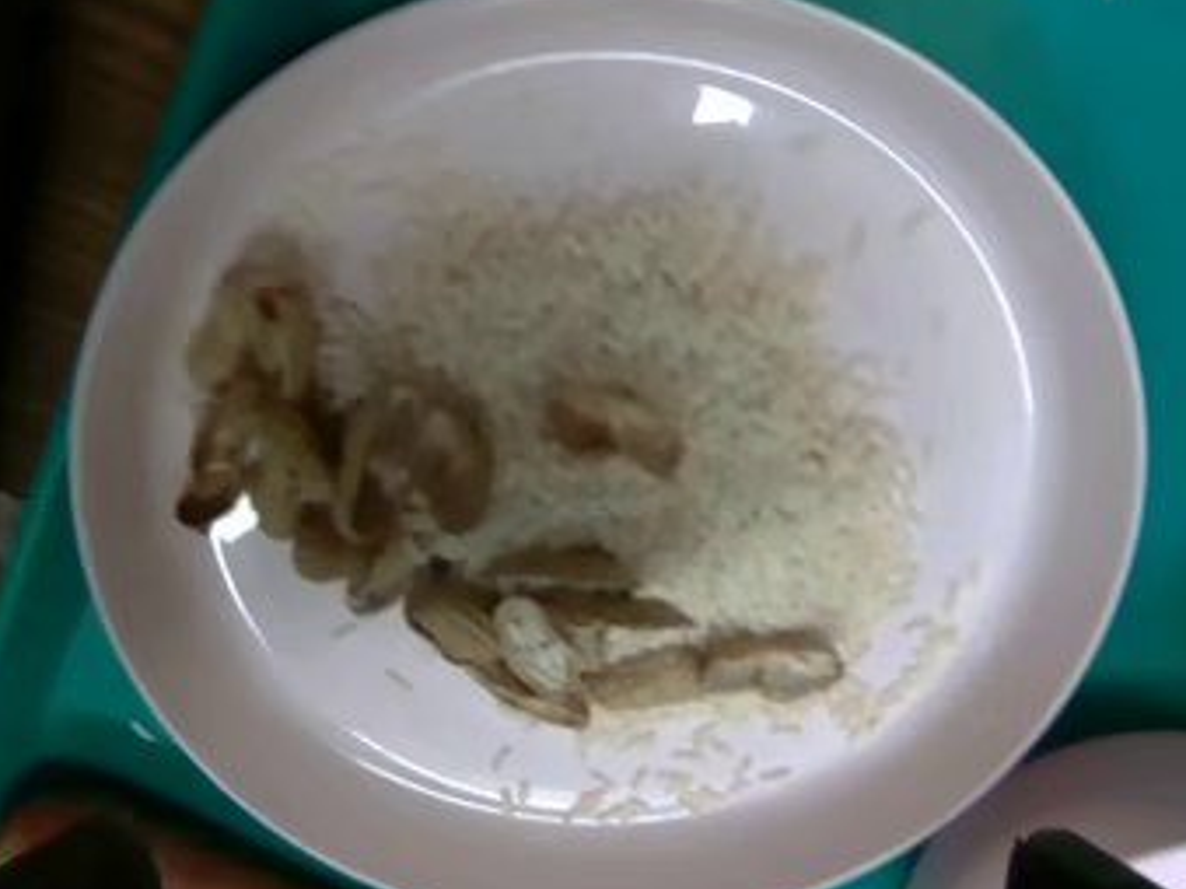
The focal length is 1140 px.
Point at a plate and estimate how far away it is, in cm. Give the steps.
Position in the image: (586, 82)
Opposite edges: (71, 451), (1142, 451)
Size in pixels = 1142 − 71 = 1071 px
Actual size ≈ 18.2 cm
Depth = focal length × actual size ÷ size in pixels = 1140 × 18.2 ÷ 1071 = 19.4 cm
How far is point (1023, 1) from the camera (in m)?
0.183
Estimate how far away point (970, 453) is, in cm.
21.1
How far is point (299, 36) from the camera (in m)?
0.184
